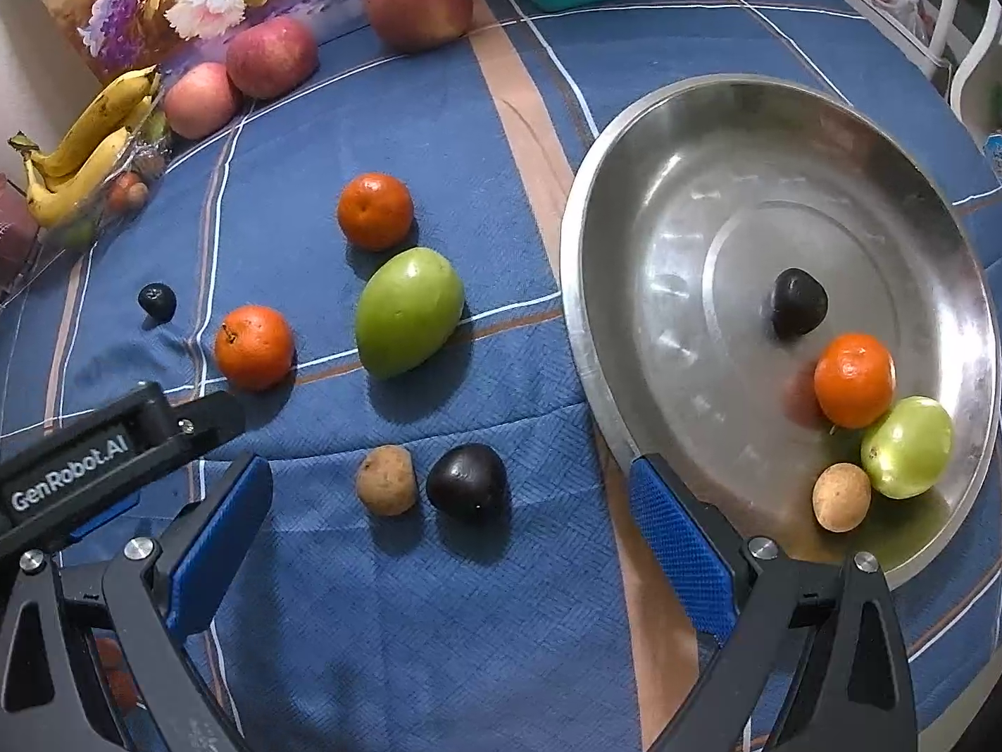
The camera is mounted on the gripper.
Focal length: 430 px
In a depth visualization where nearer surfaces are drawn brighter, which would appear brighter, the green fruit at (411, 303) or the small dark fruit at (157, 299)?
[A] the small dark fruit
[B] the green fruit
[B]
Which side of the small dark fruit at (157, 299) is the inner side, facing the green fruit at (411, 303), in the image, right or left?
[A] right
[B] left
[A]
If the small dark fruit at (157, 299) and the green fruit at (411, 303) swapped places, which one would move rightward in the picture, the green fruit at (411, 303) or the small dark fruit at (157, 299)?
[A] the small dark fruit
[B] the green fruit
[A]
